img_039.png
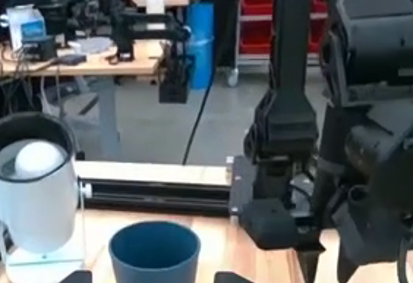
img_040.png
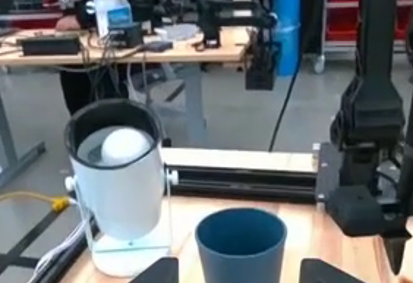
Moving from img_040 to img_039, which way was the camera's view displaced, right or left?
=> right
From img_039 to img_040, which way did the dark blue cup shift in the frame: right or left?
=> right
